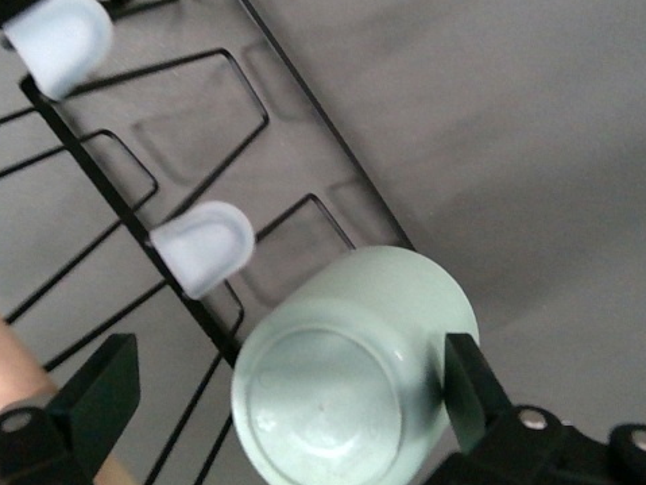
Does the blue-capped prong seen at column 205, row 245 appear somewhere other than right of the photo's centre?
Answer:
yes
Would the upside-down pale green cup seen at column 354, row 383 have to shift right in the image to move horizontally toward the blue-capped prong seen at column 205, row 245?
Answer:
no
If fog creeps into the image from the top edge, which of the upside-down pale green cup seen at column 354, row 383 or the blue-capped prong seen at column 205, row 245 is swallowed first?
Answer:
the blue-capped prong
